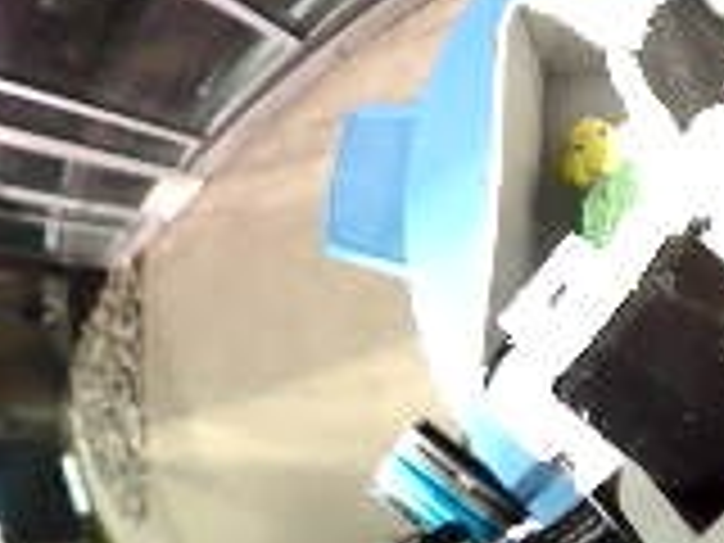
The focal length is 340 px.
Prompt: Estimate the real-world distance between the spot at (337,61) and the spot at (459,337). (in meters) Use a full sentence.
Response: The real-world distance between the spot at (337,61) and the spot at (459,337) is approximately 1.713 meters.

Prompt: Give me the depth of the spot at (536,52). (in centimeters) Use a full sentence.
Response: The spot at (536,52) sits 29.3 centimeters from the camera.

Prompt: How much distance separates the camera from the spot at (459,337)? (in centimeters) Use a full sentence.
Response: Looking through the camera, the spot at (459,337) is about 44.6 centimeters away.

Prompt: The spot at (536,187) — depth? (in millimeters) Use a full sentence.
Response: The camera sees the spot at (536,187) at a depth of 339 millimeters.

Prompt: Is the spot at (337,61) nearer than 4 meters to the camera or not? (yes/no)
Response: Yes.

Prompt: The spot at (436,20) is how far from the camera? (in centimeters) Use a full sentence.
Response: The depth of the spot at (436,20) is 127.7 centimeters.

